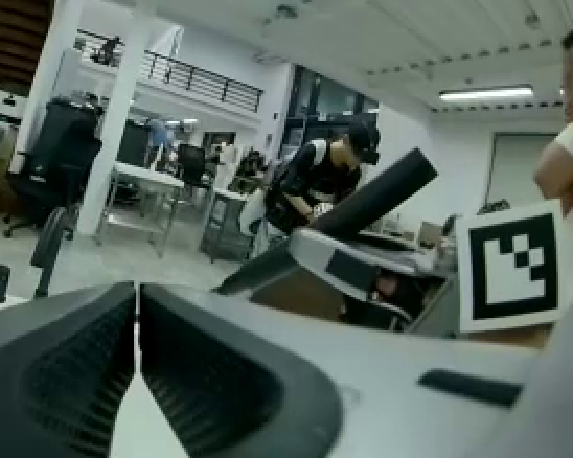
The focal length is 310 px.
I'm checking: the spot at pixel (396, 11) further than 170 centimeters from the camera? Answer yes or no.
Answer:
yes
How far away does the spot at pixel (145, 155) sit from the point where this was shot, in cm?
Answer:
346.9 centimeters
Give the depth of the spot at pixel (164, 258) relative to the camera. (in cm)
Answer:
317.4 centimeters
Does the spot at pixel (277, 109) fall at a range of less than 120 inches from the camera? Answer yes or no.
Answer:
no
